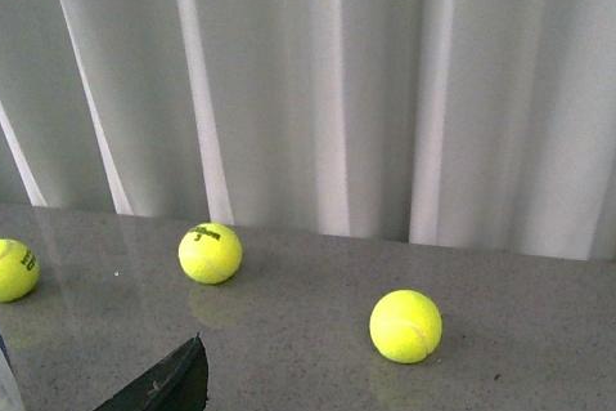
check: width of the ball @ <405, 321> < 90 millimeters?
[A] No
[B] Yes

B

Give me the range from the camera to the ball @ <405, 321>.
[A] 983 millimeters
[B] 454 millimeters

B

